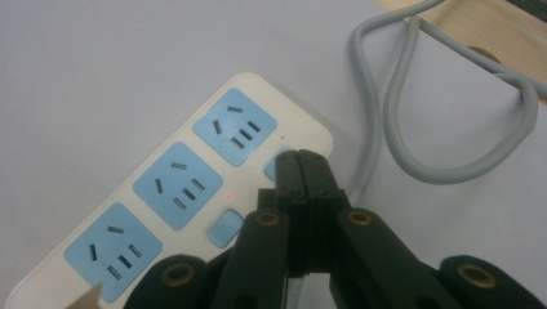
Input: Which of pixel (485, 197) or pixel (404, 151) is the shorter distance from the camera? Reply in plain English.
Output: In the depth comparison of pixel (485, 197) and pixel (404, 151), the closer one is pixel (404, 151).
Input: Depth estimate for the white plastic power strip at (194, 187), please. No need to be exact. Reply in plain English.
Output: The photo places the white plastic power strip at (194, 187) at a depth of 14 centimeters.
Input: Which lies at a shorter distance from the camera: pixel (395, 202) or pixel (462, 49)? Reply in plain English.
Output: Of pixel (395, 202) and pixel (462, 49), the one in front from the camera's view is pixel (395, 202).
Input: Please give distance of the white plastic power strip at (194, 187) from pixel (381, 106). No need to be exact. Reply in plain English.
Output: The Euclidean distance from the white plastic power strip at (194, 187) to pixel (381, 106) measures 13 centimeters.
Input: What is the depth value of pixel (381, 106)? No need to be exact. Reply in plain English.
Output: The estimated depth of pixel (381, 106) from the camera is 19 centimeters.
Input: Measure the straight-line distance from pixel (462, 49) to pixel (395, 202). No need to be exact. Reply in plain English.
Output: Measured point to point, pixel (462, 49) and pixel (395, 202) are 14 centimeters apart.
